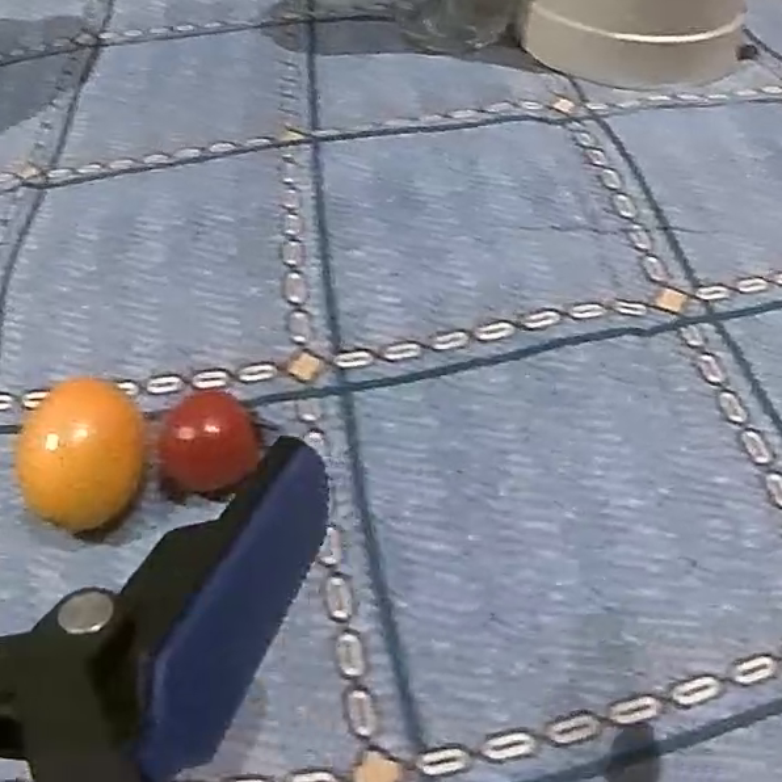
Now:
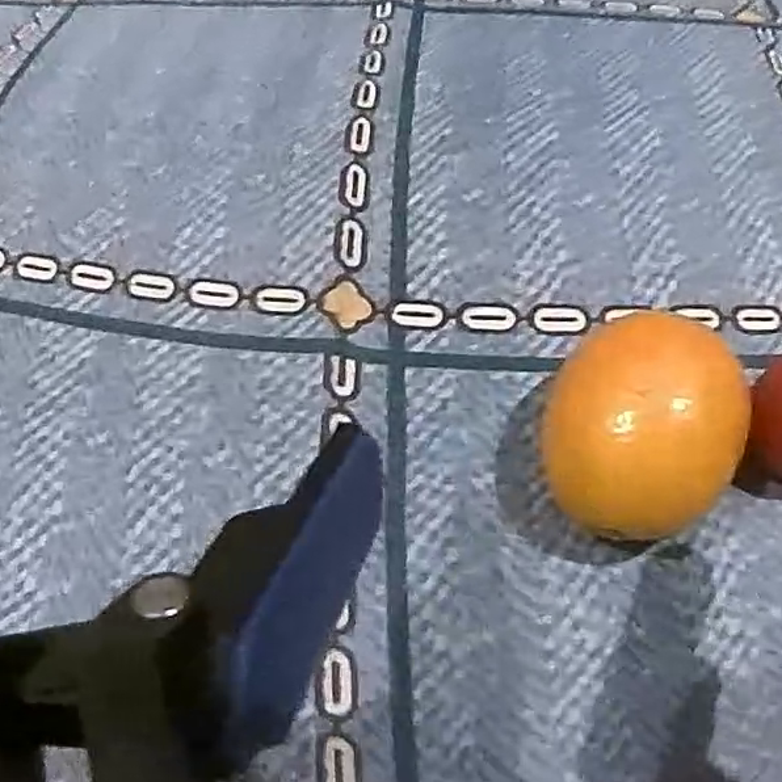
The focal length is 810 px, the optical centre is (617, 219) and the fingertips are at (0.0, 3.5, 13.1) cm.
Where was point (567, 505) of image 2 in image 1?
[32, 507]
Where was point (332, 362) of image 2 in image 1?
out of view
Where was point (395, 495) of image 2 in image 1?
out of view
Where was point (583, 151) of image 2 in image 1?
[109, 275]
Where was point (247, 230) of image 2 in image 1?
out of view
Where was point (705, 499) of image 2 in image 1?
[117, 504]
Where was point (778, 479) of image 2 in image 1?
[193, 492]
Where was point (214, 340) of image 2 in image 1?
out of view
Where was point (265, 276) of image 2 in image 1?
out of view
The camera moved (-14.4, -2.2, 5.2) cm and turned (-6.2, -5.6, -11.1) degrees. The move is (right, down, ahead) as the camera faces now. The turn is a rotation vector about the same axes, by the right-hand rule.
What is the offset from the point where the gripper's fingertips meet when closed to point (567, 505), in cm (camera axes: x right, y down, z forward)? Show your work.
Match in image 1: (32, 507)
Lens distortion: too large to triangulate
Depth ≈ 13.7 cm
Right of the camera ≈ -0.9 cm
Down from the camera ≈ 5.1 cm
Offset = (right, down, depth) − fingertips = (-0.9, 5.1, 13.7) − (0.0, 3.5, 13.1) = (-0.9, 1.6, 0.6) cm
Would the fingertips close on that exact spot? maybe
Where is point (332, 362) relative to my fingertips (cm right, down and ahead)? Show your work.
Match in image 1: out of view, so can't triangulate
Depth ≈ 16.1 cm
Right of the camera ≈ -6.0 cm
Down from the camera ≈ 3.0 cm
Offset = (right, down, depth) − fingertips = (-6.0, 3.0, 16.1) − (0.0, 3.5, 13.1) = (-6.0, -0.5, 3.0) cm
Would the fingertips close on that exact spot? no
